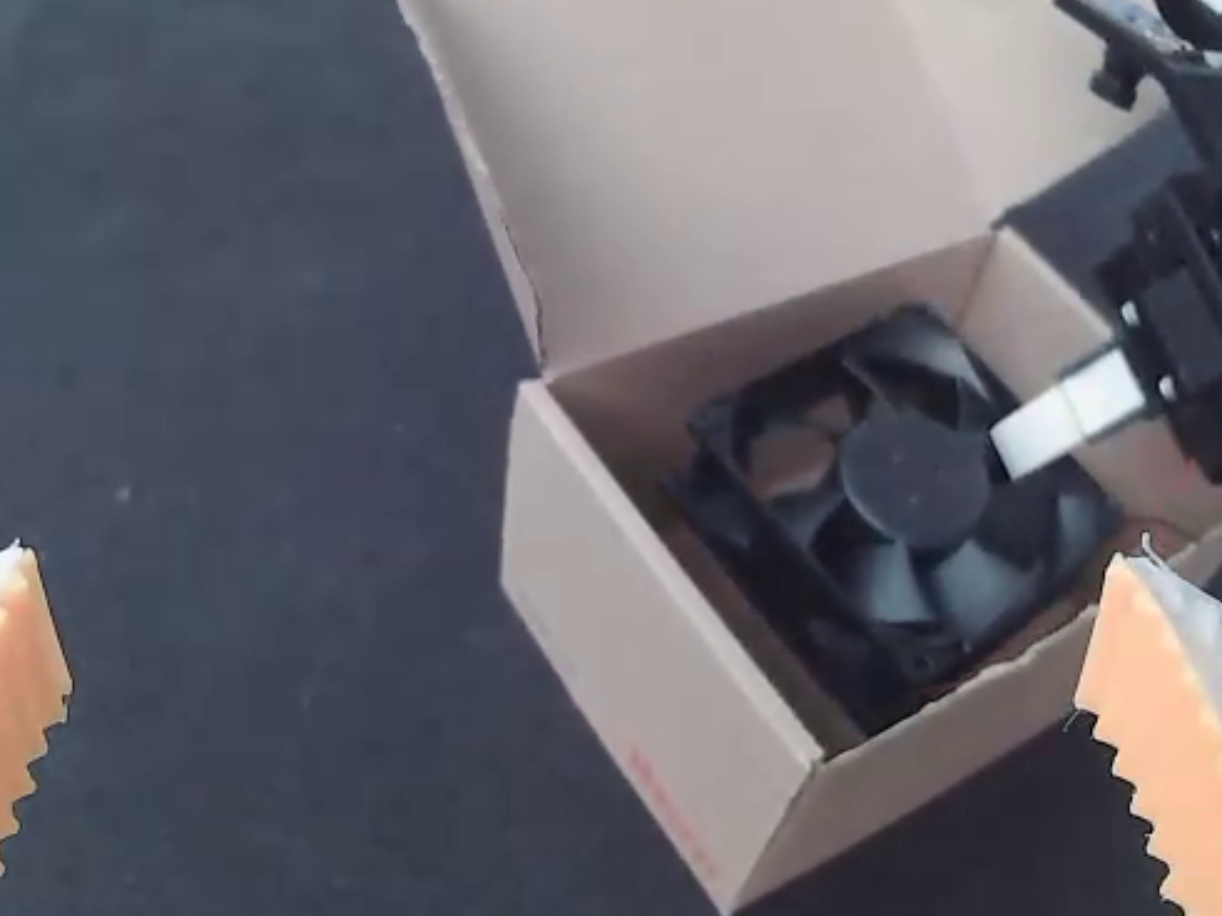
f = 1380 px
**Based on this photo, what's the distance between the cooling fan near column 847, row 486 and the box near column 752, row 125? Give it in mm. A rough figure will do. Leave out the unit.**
109

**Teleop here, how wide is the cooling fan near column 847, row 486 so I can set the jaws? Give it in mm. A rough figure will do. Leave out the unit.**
95

